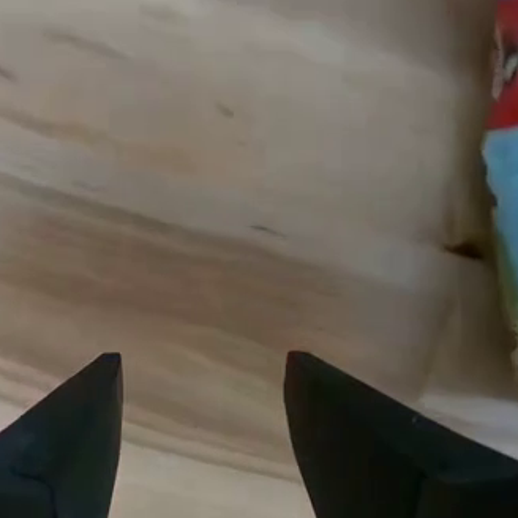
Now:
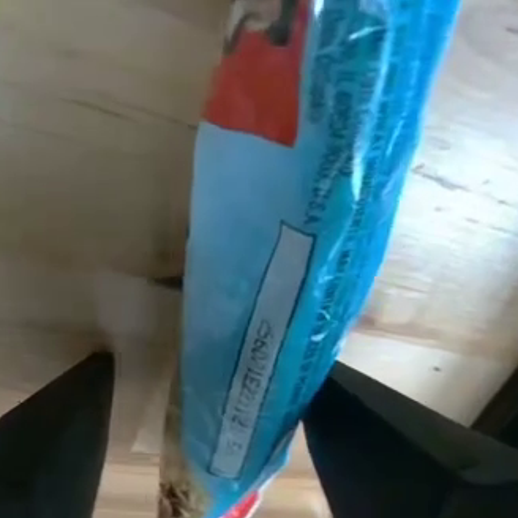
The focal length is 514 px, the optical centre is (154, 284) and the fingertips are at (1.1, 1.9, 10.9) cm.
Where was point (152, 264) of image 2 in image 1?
[442, 233]
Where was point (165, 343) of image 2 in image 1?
[449, 298]
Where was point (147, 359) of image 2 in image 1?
[437, 311]
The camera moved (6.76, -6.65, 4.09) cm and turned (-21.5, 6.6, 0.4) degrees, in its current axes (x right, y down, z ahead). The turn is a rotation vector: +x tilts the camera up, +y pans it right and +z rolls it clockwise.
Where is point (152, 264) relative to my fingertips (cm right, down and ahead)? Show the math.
Same point in image 1: (442, 233)
Lens distortion: small
With the camera's turn undone = (442, 233) rotated by (21.5, -6.6, -0.4) degrees = (395, 28)
Parallax in x = 395 − 152 = 243 px
Pixels from centre = 395 − 154 = 241 px
Depth = (focal length × move right − pixels from centre × move ahead) / parallax = (514 × 6.76 − 241 × 4.09) / 243 = (3474.64 − 985.69) / 243 = 2488.95 / 243 = 10.2 cm
Right of the camera = (x − centre x) × depth / focal length = (152 − 154) × 10.2 / 514 = 0.0 cm
Down from the camera = (y − centre y) × depth / focal length = (264 − 284) × 10.2 / 514 = -0.4 cm
From the fingertips = (right, down, depth) − fingertips = (0.0, -0.4, 10.2) − (1.1, 1.9, 10.9) = (-1.1, -2.3, -0.7) cm
Between the fingers? no
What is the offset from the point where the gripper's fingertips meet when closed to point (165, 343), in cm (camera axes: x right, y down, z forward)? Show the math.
Same point in image 1: (449, 298)
Lens distortion: small
With the camera's turn undone = (449, 298) rotated by (21.5, -6.6, -0.4) degrees = (389, 101)
Parallax in y = 101 − 343 = -242 px
Pixels from centre = 101 − 284 = -183 px
Depth = (focal length × move down − pixels from centre × move ahead) / parallax = (514 × (-6.65) − (-183) × 4.09) / (-242) = (-3418.1 − (-748.47)) / (-242) = -2669.63 / (-242) = 11.0 cm
Right of the camera = (x − centre x) × depth / focal length = (165 − 154) × 11.0 / 514 = 0.2 cm
Down from the camera = (y − centre y) × depth / focal length = (343 − 284) × 11.0 / 514 = 1.3 cm
From the fingertips = (right, down, depth) − fingertips = (0.2, 1.3, 11.0) − (1.1, 1.9, 10.9) = (-0.9, -0.6, 0.1) cm
Between the fingers? yes
